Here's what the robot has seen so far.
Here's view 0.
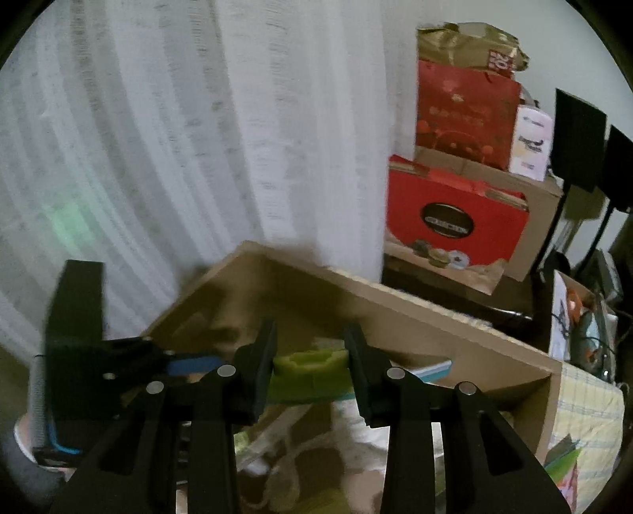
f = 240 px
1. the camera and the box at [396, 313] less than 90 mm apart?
no
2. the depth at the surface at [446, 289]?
about 504 mm
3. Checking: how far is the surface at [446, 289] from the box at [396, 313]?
about 406 mm
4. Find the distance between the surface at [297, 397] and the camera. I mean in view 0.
about 101 mm
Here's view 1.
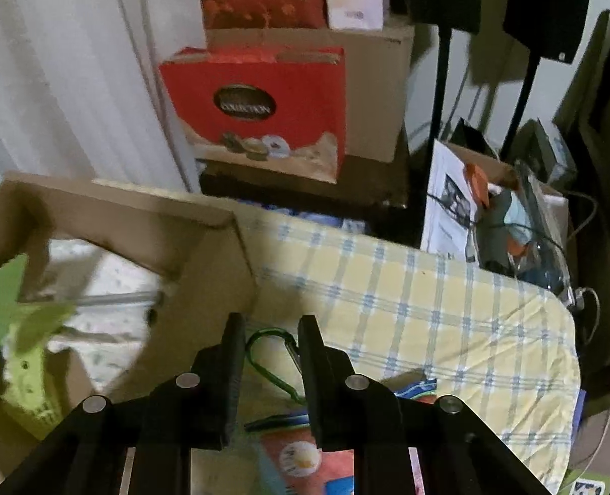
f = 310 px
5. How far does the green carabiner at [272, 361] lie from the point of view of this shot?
about 218 mm
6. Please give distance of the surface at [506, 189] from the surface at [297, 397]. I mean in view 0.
about 520 mm
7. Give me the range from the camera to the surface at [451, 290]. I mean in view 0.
about 498 mm
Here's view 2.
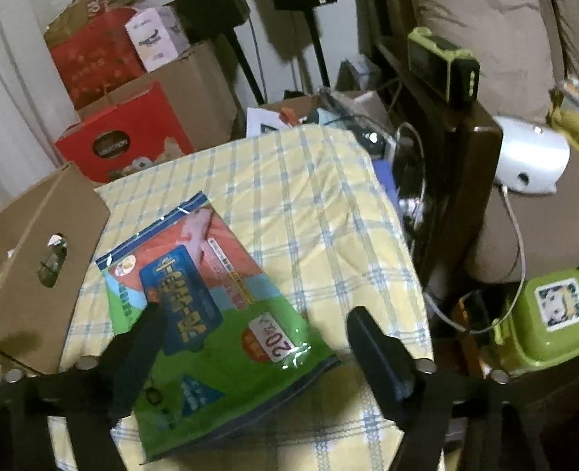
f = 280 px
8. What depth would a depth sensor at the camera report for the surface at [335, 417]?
about 138 mm
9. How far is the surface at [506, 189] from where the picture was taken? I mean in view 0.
about 357 mm
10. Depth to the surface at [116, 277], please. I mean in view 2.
about 223 mm
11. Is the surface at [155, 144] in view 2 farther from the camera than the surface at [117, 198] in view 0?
yes
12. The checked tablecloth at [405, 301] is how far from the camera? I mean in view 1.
about 243 mm
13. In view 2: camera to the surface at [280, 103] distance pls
about 673 mm
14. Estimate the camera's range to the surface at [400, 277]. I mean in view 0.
about 570 mm
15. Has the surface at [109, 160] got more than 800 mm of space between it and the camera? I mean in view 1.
no
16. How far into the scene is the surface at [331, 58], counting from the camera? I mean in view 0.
about 211 mm
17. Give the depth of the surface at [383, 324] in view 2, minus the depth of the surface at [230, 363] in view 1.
82 mm
